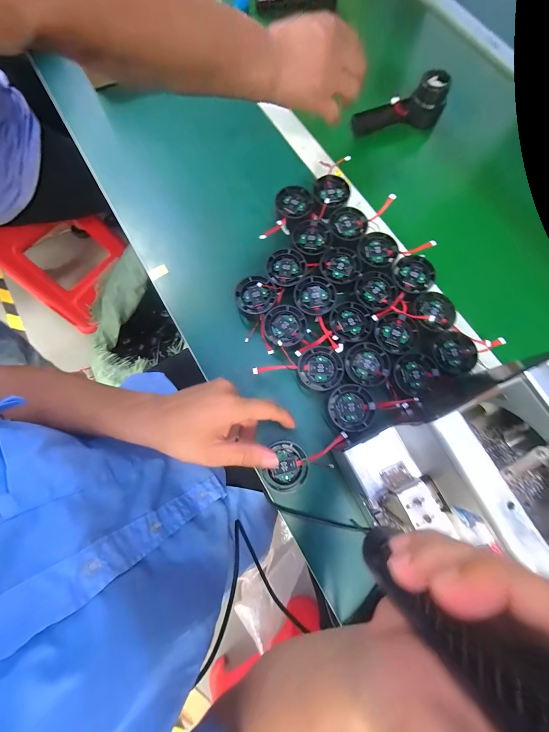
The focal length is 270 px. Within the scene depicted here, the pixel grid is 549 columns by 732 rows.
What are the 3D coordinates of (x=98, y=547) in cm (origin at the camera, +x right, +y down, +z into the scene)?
(-13.8, 14.2, 21.2)

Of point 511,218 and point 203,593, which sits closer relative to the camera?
point 203,593

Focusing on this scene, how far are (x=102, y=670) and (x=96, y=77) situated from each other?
2.384 feet

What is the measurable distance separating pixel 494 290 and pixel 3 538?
2.315 metres

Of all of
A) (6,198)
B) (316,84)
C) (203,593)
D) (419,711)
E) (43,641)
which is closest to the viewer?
(419,711)

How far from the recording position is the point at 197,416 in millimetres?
252

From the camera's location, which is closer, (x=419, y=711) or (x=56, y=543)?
(x=419, y=711)

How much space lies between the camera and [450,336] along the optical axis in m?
0.324

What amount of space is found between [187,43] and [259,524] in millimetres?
598

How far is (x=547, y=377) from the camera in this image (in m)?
0.199

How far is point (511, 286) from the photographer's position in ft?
5.512

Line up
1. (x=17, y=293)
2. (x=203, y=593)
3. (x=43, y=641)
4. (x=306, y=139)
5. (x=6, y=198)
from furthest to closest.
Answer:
(x=17, y=293), (x=6, y=198), (x=306, y=139), (x=203, y=593), (x=43, y=641)

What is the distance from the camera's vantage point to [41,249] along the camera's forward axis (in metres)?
1.251

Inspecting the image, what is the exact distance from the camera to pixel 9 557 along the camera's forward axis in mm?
163

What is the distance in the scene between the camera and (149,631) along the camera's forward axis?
0.207m

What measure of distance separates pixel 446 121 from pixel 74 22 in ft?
6.514

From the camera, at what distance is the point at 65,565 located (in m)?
0.185

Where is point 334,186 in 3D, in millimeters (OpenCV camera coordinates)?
(84, -250, 378)

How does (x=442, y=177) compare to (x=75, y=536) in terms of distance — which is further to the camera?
(x=442, y=177)

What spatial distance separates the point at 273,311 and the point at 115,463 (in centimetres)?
23.6

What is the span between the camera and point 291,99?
1.119ft

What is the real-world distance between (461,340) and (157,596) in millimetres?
407

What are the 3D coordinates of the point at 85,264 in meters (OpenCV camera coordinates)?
(-0.863, -0.463, 1.237)
